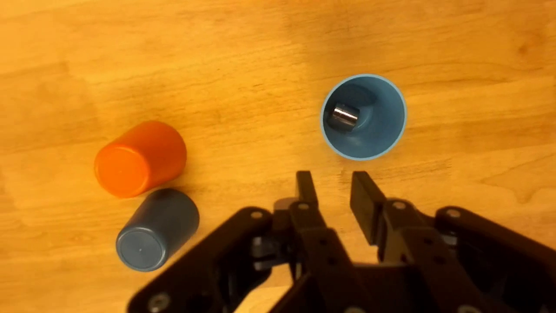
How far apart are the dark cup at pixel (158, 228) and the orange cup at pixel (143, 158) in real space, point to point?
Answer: 7.3 cm
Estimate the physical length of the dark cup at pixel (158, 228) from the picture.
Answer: 10.5 cm
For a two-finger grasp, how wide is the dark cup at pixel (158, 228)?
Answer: 6.2 cm
